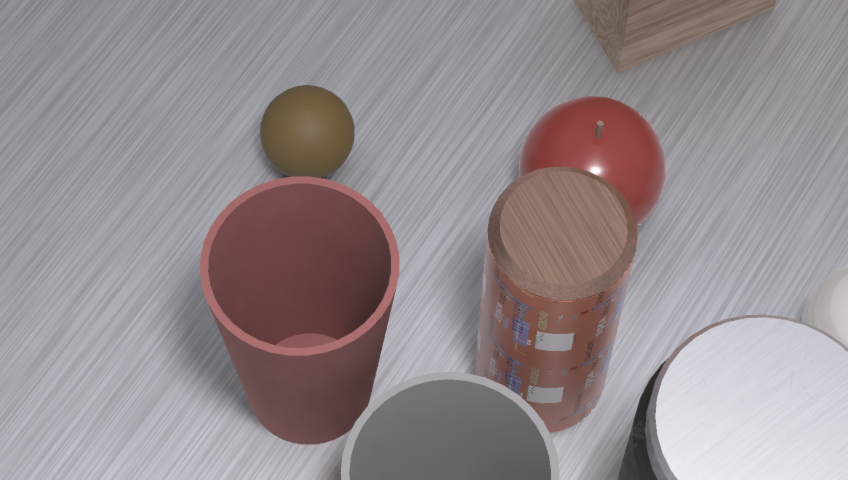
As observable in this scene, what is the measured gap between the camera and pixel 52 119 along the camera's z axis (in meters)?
0.924

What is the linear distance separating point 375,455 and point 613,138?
16.7cm

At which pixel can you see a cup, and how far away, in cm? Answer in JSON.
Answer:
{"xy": [302, 295], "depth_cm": 85.0}

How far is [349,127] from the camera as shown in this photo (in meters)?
0.892

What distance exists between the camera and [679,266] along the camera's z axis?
89.7 centimetres

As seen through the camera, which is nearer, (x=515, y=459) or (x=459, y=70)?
(x=515, y=459)

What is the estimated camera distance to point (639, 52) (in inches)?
36.62

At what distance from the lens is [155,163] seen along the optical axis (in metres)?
0.915

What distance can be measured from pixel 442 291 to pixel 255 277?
99mm

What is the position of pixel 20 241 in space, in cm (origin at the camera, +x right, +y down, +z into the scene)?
(-16.9, 0.1, 89.7)

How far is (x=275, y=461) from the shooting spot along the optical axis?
85.5 cm

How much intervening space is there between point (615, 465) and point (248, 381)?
0.156m

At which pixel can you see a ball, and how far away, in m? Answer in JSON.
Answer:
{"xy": [307, 132], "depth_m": 0.880}

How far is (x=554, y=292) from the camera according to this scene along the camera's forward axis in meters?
0.745

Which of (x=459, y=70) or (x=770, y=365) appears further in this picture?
(x=459, y=70)

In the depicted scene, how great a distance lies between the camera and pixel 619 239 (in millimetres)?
752

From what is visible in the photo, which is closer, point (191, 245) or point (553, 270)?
point (553, 270)

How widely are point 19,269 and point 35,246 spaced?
0.012 meters

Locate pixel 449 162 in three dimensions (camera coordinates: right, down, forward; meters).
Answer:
(0.011, -0.033, 0.918)
